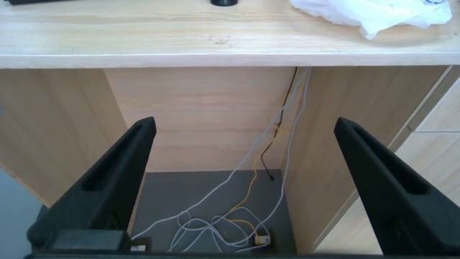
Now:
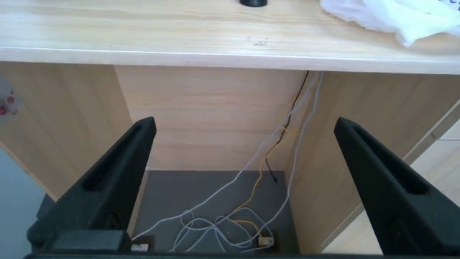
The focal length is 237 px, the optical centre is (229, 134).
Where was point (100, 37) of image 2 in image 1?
[66, 42]
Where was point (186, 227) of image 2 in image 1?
[183, 228]
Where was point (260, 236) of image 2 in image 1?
[256, 235]
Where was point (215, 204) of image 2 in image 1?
[211, 204]
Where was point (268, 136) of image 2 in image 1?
[261, 134]
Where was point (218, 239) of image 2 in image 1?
[215, 239]
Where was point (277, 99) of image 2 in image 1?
[267, 97]
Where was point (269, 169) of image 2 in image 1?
[265, 168]
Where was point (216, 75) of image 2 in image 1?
[205, 75]
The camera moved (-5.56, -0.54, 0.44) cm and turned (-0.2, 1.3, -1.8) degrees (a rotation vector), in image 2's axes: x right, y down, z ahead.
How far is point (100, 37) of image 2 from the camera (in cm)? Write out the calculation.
Match in image 1: (66, 42)
Lens distortion: small
With the camera's turn undone = (66, 42) rotated by (0.2, -1.3, 1.8) degrees = (61, 34)
Shift in x = 61 - 100 = -39 px
Pixels from centre = 61 - 229 = -168 px
Depth = (focal length × move right - pixels from centre × move ahead) / shift = (237 × (-5.56) - (-168) × 0.44) / (-39) = (-1317.72 - (-73.92)) / (-39) = -1243.8 / (-39) = 31.9 cm
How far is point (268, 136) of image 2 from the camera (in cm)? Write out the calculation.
Match in image 1: (261, 134)
Lens distortion: small
With the camera's turn undone = (261, 134) rotated by (0.2, -1.3, 1.8) degrees = (256, 134)
Shift in x = 256 - 268 = -12 px
Pixels from centre = 256 - 229 = 27 px
Depth = (focal length × move right - pixels from centre × move ahead) / shift = (237 × (-5.56) - 27 × 0.44) / (-12) = (-1317.72 - 11.88) / (-12) = -1329.6 / (-12) = 110.8 cm
